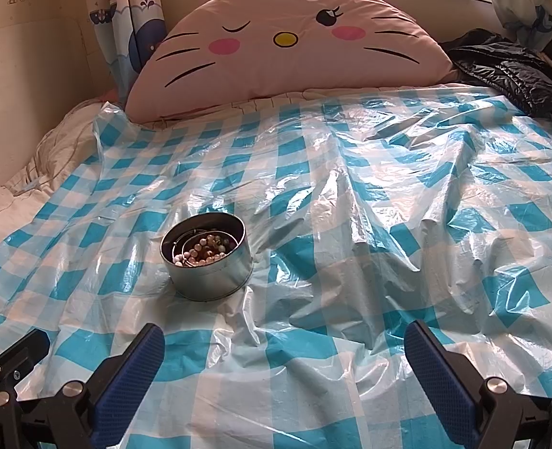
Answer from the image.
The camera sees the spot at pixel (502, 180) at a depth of 13.4 in.
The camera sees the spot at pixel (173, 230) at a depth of 13.3 in.
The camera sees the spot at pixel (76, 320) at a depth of 10.8 in.
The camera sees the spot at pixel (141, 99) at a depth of 34.0 in.
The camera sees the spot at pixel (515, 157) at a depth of 15.5 in.
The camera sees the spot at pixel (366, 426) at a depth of 5.5 in.
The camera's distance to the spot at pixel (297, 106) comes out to 30.7 in.
